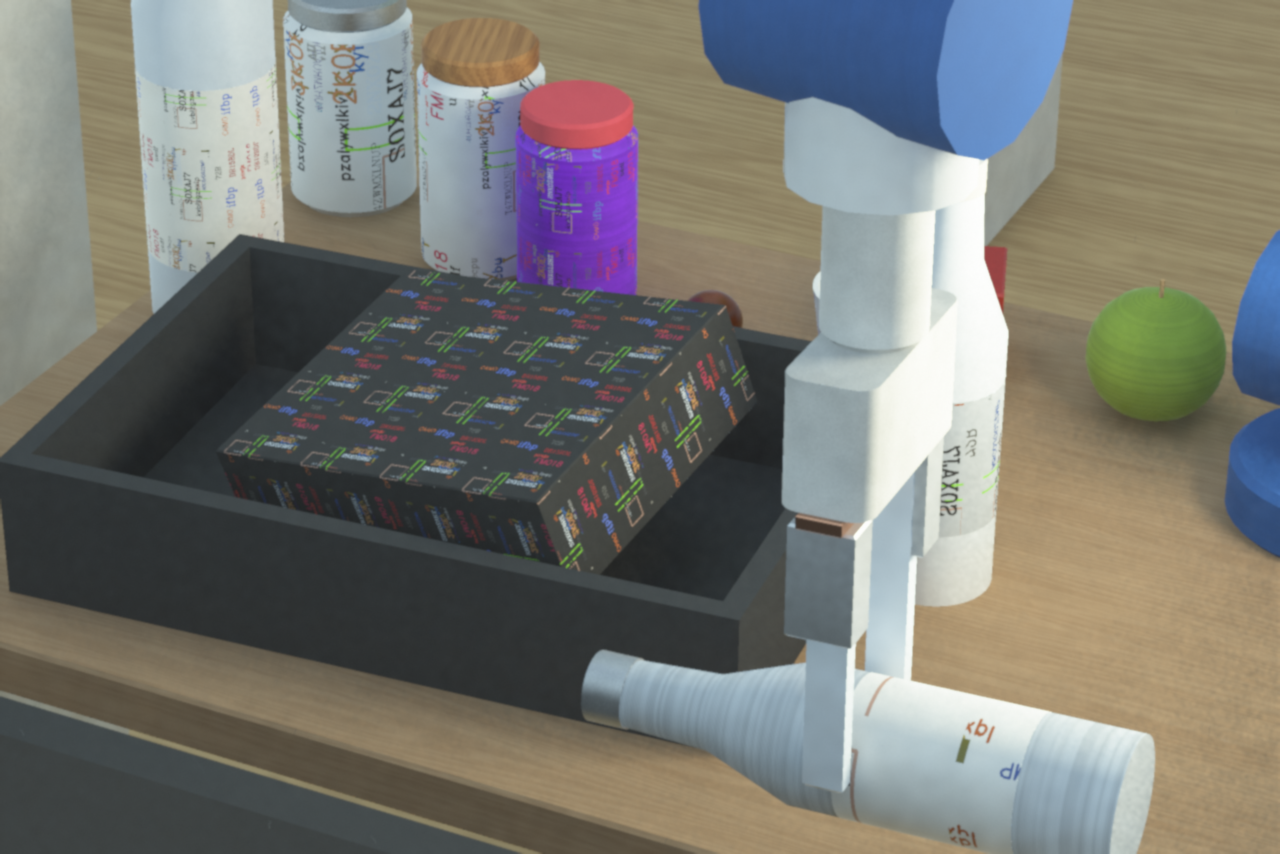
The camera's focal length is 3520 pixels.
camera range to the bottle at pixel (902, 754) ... 1.38 m.
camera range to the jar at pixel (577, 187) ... 1.92 m.
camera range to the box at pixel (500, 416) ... 1.68 m.
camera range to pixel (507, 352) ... 1.73 m.
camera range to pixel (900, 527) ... 1.41 m.
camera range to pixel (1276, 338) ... 1.73 m.
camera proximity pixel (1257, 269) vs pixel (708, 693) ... Pixel (708, 693).
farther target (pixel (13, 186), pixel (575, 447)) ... Pixel (13, 186).
